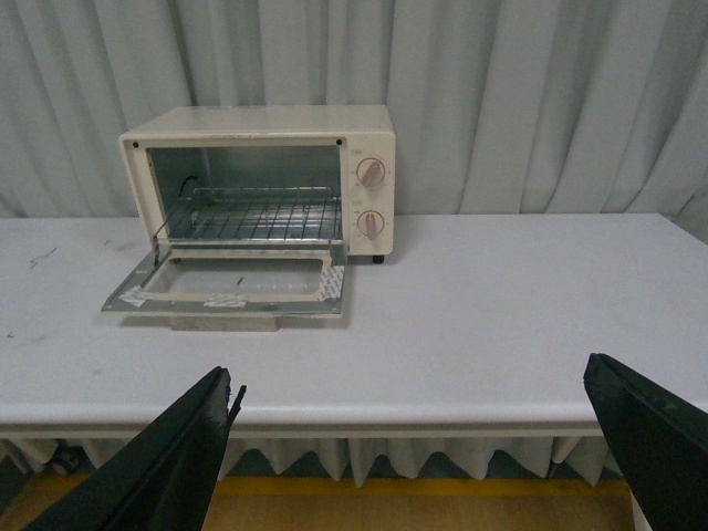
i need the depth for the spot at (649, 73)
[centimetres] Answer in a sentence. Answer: In camera coordinates, the spot at (649, 73) has a depth of 67.9 cm.
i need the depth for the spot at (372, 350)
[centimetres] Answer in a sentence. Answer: In camera coordinates, the spot at (372, 350) has a depth of 49.9 cm.
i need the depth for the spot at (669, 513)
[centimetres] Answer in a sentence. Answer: In camera coordinates, the spot at (669, 513) has a depth of 7.8 cm.
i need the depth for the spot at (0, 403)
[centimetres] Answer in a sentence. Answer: In camera coordinates, the spot at (0, 403) has a depth of 44.0 cm.
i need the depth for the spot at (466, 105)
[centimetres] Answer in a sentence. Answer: In camera coordinates, the spot at (466, 105) has a depth of 70.9 cm.
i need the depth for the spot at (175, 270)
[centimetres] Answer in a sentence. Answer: In camera coordinates, the spot at (175, 270) has a depth of 63.4 cm.
